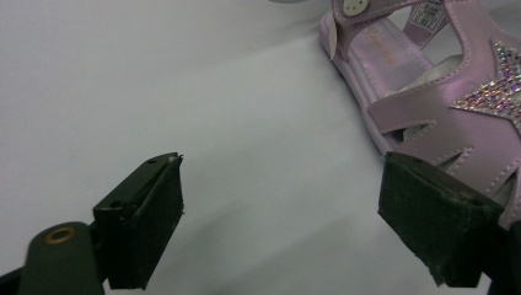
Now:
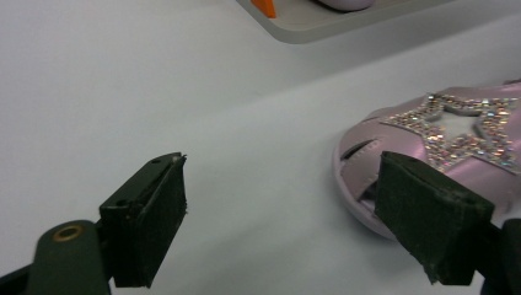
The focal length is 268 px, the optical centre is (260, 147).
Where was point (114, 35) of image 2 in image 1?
out of view
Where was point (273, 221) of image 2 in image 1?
[272, 160]
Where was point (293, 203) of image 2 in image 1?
[291, 143]
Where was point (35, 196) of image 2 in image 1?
[34, 146]
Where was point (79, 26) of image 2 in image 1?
out of view
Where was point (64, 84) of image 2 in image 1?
[54, 45]
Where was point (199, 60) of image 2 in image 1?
[191, 21]
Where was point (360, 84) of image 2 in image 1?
hidden
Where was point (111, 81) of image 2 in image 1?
[102, 42]
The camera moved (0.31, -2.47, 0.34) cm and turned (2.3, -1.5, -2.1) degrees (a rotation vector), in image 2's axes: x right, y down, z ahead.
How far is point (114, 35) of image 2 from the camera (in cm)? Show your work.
Same point in image 1: out of view, so can't triangulate
Depth ~ 24.2 cm
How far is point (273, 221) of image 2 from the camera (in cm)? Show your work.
Same point in image 1: (272, 160)
Lens distortion: small
Corrected for the turn = (272, 160) rotated by (-2.3, 1.5, 2.1) degrees = (278, 171)
Disparity in y = 171 - 221 = -50 px
Pixels from centre = 171 - 147 = 24 px
Depth = (focal length * move down - pixels from centre * move ahead) / disparity = (268 * (-2.47) - 24 * 0.34) / (-50) = (-661.96 - 8.16) / (-50) = -670.12 / (-50) = 13.4 cm
